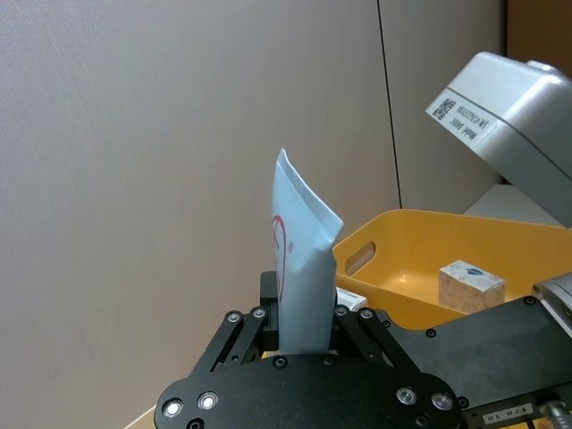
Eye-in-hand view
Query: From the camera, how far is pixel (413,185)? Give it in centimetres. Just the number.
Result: 61.6
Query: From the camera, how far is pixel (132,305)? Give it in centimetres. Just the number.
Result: 31.6
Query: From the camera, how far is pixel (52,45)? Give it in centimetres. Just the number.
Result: 24.9
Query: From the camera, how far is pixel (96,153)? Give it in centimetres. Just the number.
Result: 27.8
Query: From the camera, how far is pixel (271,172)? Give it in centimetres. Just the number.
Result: 40.1
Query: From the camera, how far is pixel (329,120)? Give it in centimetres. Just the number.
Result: 45.2
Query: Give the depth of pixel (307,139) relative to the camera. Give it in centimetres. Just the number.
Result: 43.2
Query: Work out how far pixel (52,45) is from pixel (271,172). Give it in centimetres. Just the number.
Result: 22.6
